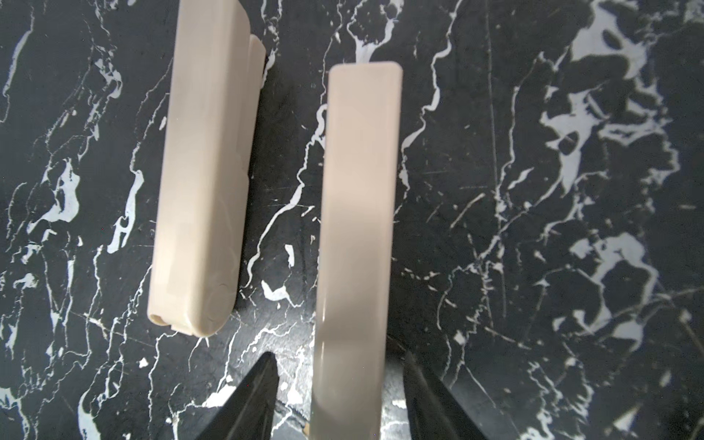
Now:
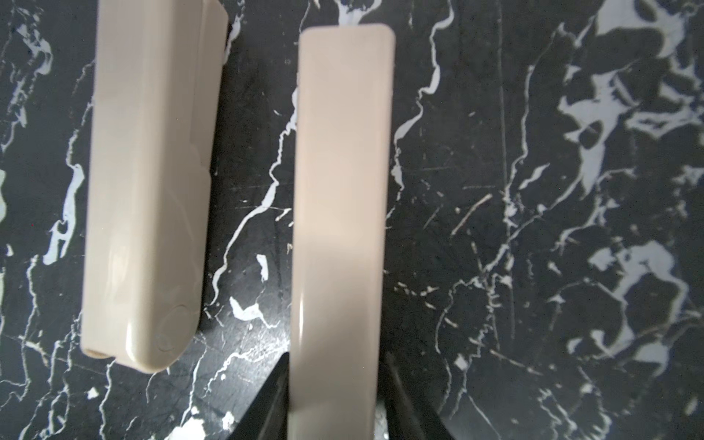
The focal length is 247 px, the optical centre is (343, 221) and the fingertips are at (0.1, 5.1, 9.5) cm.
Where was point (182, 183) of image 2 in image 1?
[229, 184]
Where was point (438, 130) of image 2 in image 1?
[438, 140]
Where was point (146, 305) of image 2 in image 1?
[200, 279]
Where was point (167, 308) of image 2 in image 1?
[213, 285]
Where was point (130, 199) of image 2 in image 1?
[192, 195]
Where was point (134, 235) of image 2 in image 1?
[194, 224]
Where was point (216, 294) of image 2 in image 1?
[250, 278]
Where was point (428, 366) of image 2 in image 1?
[431, 341]
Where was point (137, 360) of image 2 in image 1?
[192, 324]
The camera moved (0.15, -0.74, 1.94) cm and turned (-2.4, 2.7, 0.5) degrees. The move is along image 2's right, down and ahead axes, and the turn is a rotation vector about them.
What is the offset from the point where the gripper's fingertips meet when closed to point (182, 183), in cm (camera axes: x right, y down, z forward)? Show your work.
Same point in image 1: (229, 184)
Lens distortion: small
Without the rotation = (229, 184) rotated by (2.4, -2.7, -0.5) degrees = (213, 173)
Shift in x = 213 - 182 = 31 px
Pixels from centre = 213 - 343 = -130 px
Depth = (focal length × move right - pixels from centre × move ahead) / shift = (247 × 0.15 - (-130) × 1.94) / 31 = (37.05 - (-252.2)) / 31 = 289.25 / 31 = 9.3 cm
Right of the camera = (x - centre x) × depth / focal length = (182 - 343) × 9.3 / 247 = -6.1 cm
Down from the camera = (y - centre y) × depth / focal length = (183 - 221) × 9.3 / 247 = -1.4 cm
From the fingertips = (right, down, depth) - fingertips = (-6.1, -1.4, 9.3) - (0.1, 5.1, 9.5) = (-6.2, -6.5, -0.2) cm
Is that point where the fingertips would close? no
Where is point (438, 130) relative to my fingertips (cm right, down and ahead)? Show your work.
Same point in image 1: (438, 140)
Lens distortion: small
Without the rotation = (438, 140) rotated by (2.4, -2.7, -0.5) degrees = (425, 129)
Shift in x = 425 - 438 = -13 px
Pixels from centre = 425 - 343 = 82 px
Depth = (focal length × move right - pixels from centre × move ahead) / shift = (247 × 0.15 - 82 × 1.94) / (-13) = (37.05 - 159.08) / (-13) = -122.03 / (-13) = 9.4 cm
Right of the camera ≈ 3.6 cm
Down from the camera ≈ -3.2 cm
From the fingertips = (right, down, depth) - fingertips = (3.6, -3.2, 9.4) - (0.1, 5.1, 9.5) = (3.5, -8.3, -0.1) cm
Is that point where the fingertips would close? no
